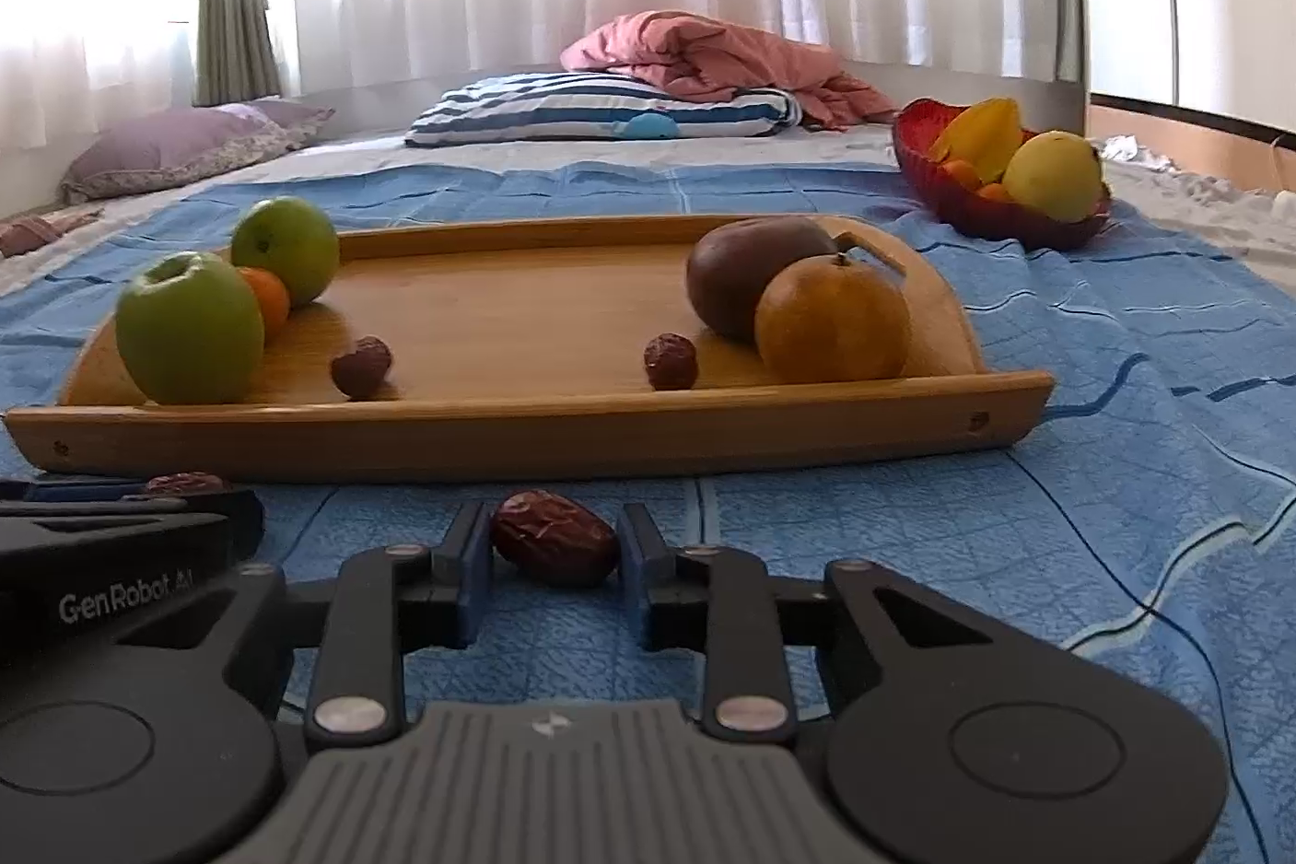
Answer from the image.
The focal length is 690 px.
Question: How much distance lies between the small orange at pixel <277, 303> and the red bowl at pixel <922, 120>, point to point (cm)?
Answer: About 57.5 centimetres.

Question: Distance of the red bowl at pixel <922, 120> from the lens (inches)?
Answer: About 22.0 inches.

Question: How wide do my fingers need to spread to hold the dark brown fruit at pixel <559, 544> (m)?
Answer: About 0.019 metres.

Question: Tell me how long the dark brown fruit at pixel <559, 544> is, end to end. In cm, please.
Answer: About 2.7 centimetres.

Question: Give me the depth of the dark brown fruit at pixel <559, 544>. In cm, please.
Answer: About 13.7 centimetres.

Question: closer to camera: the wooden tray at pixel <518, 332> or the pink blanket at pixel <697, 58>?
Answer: The wooden tray.

